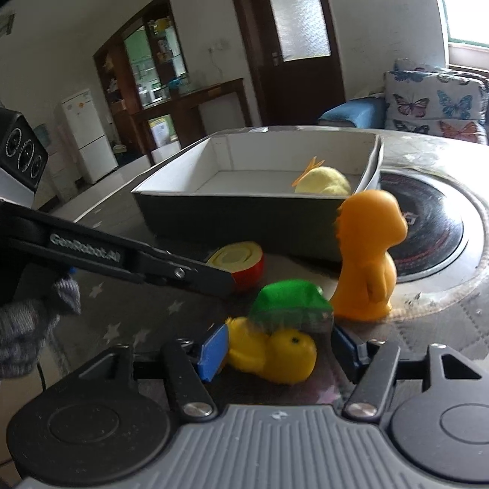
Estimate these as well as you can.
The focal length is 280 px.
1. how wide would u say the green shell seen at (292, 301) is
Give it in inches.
~1.1in
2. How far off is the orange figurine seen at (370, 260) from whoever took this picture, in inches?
~6.7in
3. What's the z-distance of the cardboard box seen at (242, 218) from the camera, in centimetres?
~26.8cm
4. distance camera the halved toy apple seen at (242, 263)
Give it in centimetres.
~23.5cm
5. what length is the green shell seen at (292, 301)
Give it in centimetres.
~4.7cm
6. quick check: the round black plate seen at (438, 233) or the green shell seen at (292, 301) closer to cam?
The green shell
